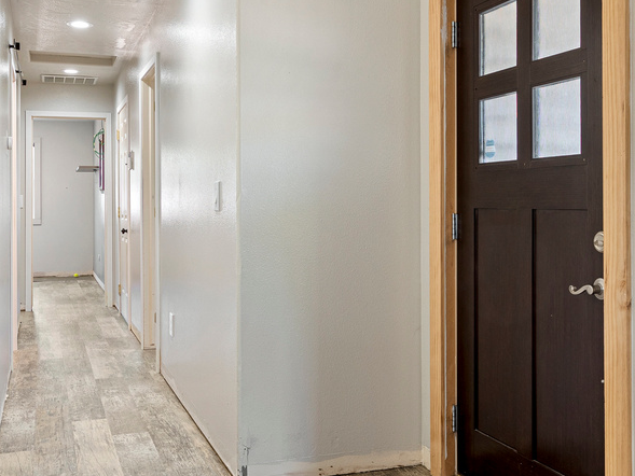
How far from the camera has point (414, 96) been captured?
2885 mm

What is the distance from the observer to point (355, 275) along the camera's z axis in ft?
9.36

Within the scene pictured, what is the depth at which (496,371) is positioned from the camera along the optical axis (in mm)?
2533

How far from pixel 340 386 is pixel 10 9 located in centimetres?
323

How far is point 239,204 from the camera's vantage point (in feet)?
8.81

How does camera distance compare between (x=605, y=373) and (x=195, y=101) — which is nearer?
(x=605, y=373)

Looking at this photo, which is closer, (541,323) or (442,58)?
(541,323)

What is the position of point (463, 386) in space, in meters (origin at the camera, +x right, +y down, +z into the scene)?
(0.55, 0.56, 2.74)

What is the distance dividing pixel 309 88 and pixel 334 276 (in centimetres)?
75

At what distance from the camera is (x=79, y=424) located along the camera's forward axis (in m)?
3.46

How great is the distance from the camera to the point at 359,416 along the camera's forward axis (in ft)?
9.45

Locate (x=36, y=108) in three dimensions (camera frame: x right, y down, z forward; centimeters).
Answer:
(-290, -134, 721)

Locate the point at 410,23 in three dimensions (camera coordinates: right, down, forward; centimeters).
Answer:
(38, -88, 287)

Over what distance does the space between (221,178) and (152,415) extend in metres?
1.42

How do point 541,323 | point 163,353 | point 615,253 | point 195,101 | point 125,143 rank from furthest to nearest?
1. point 125,143
2. point 163,353
3. point 195,101
4. point 541,323
5. point 615,253

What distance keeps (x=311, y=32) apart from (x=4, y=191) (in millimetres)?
2110

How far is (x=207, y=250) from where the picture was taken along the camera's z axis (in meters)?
3.17

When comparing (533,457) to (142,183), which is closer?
(533,457)

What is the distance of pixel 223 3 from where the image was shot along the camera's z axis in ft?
9.42

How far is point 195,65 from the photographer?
3.36m

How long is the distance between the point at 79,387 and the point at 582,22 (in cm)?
335

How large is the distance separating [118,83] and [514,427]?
18.9 ft

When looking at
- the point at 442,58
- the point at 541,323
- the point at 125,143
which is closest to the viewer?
the point at 541,323
